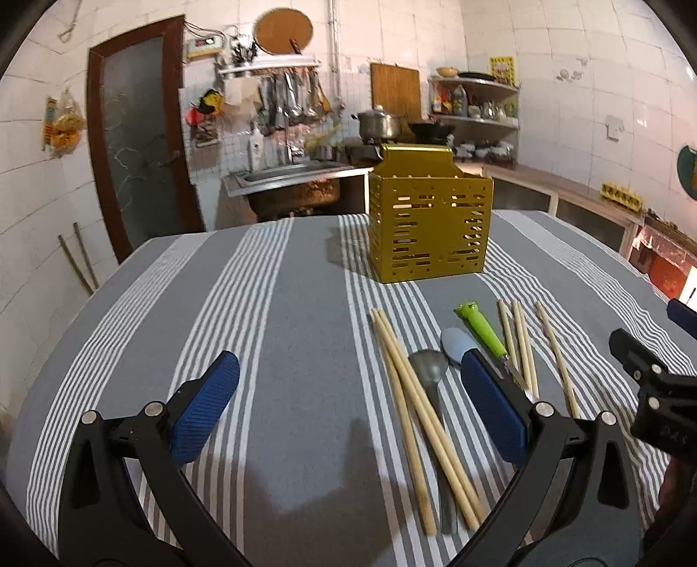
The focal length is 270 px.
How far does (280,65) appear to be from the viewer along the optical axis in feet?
3.727

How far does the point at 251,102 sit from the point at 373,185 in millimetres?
1300

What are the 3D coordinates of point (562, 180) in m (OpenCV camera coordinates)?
(1.424, -0.651, 1.282)

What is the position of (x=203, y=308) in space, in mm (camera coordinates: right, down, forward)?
(-178, 36, 295)

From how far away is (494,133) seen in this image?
1.785 m

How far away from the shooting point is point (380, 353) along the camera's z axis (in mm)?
237

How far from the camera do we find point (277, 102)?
4.049 feet

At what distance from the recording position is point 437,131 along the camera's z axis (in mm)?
1404

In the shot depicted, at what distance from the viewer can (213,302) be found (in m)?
0.305

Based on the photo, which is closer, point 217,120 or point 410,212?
point 410,212

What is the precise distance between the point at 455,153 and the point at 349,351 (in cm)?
159.4

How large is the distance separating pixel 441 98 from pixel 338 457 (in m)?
2.295

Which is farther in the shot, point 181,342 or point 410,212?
point 410,212

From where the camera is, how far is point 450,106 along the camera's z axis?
5.550ft

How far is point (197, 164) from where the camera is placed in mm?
1270

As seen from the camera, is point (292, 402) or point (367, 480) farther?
point (292, 402)

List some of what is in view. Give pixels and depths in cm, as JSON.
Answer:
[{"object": "yellow perforated metal utensil holder", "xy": [428, 232], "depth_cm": 31.0}, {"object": "green-handled knife", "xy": [482, 329], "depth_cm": 23.7}, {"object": "pale blue spoon", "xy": [453, 345], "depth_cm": 22.9}, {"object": "grey metal spoon", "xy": [428, 371], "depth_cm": 21.0}]

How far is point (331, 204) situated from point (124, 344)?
1145 mm
